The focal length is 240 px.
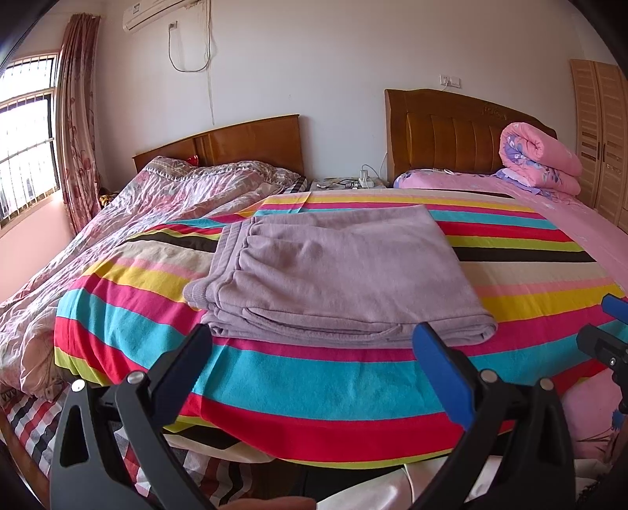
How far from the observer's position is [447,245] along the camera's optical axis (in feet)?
0.95

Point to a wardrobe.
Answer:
(601, 133)

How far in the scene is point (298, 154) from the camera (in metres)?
1.63

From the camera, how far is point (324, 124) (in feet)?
5.06

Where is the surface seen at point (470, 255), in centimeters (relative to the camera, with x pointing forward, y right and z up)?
(34.1, 26.2, 0.4)

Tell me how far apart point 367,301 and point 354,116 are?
1.67m

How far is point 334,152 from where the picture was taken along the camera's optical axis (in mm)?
1649

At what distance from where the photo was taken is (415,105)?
1.31 m

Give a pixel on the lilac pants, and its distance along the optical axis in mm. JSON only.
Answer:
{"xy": [334, 275], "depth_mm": 267}

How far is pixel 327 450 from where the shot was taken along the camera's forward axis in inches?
6.06

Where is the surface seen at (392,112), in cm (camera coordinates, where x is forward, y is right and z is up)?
(136.3, 54.0, 98.6)

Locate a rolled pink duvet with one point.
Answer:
(538, 161)

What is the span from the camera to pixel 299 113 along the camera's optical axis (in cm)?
150.7

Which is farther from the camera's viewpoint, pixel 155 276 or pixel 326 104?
pixel 326 104

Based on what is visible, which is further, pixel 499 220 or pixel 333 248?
pixel 499 220

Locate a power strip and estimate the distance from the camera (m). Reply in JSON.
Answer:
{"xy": [366, 182], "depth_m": 1.459}

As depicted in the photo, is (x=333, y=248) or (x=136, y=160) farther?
(x=136, y=160)

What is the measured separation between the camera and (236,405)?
18.8 centimetres

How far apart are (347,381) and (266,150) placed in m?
1.72

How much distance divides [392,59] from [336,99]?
1.810 feet

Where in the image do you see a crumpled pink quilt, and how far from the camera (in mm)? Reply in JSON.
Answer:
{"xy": [137, 220], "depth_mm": 1199}

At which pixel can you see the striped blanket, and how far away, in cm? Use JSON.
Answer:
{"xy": [314, 377], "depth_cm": 20.9}

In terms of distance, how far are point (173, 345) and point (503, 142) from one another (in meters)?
2.07
